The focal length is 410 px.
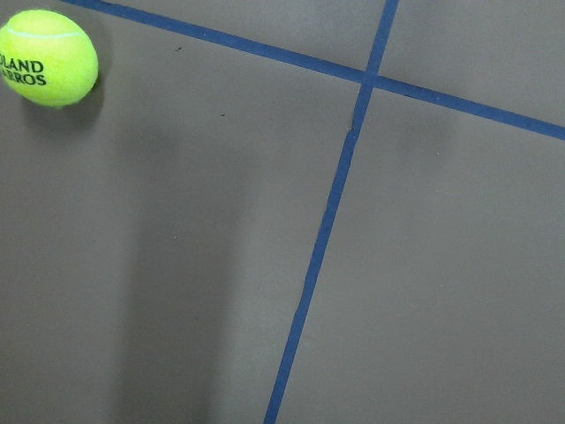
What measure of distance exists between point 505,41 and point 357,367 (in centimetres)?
30.1

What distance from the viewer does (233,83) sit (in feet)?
1.121

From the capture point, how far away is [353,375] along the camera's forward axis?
1.178 ft

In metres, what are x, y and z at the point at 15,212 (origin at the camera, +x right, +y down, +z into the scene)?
(-0.234, 0.002, 0.355)

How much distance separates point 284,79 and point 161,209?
0.152 m

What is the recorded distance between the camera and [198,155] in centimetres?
34.7

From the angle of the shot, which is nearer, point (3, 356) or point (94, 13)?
point (94, 13)

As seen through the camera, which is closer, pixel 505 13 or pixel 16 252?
pixel 505 13

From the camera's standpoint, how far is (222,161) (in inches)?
13.66

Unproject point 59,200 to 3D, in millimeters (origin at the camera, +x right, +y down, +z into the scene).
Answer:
(-194, -8, 353)

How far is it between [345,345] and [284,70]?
0.793 ft

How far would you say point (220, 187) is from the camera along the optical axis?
1.144 feet

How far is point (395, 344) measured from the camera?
1.167ft

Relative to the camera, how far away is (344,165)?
1.129 ft

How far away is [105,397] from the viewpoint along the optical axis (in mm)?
366

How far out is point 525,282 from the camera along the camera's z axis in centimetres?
34.9

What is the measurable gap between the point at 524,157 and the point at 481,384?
0.654 feet

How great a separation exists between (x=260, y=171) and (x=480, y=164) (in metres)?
0.184

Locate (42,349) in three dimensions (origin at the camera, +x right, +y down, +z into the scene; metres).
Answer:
(-0.215, 0.124, 0.364)

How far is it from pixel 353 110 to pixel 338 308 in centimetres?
16.9
